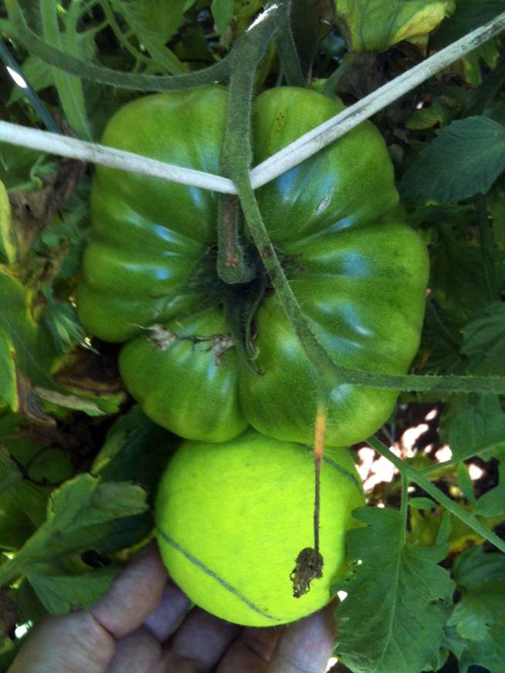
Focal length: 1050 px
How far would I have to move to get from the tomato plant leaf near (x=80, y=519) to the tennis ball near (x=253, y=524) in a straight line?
60 millimetres
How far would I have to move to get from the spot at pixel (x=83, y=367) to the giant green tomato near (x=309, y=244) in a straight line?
83 millimetres
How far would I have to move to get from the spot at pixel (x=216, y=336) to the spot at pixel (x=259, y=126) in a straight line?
64 millimetres
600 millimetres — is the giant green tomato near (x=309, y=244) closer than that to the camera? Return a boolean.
true
